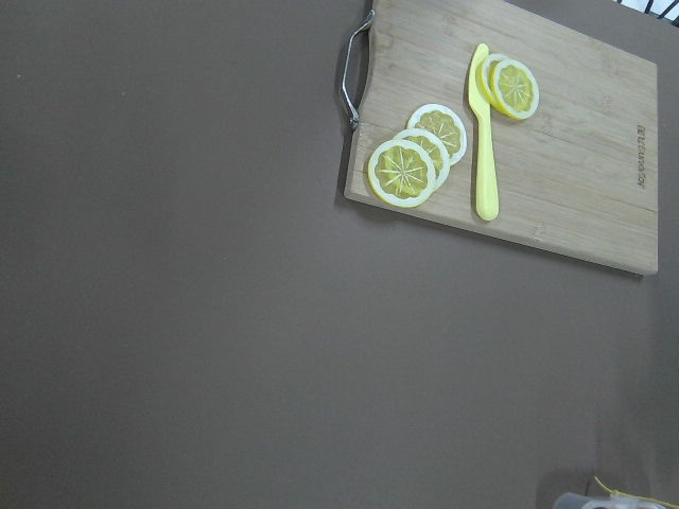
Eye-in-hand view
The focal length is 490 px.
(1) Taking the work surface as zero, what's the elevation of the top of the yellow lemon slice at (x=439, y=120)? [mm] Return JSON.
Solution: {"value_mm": 22}
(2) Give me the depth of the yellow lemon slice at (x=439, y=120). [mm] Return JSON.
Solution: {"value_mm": 436}
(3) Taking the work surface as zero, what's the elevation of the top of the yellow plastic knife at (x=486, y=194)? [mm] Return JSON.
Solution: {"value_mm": 25}
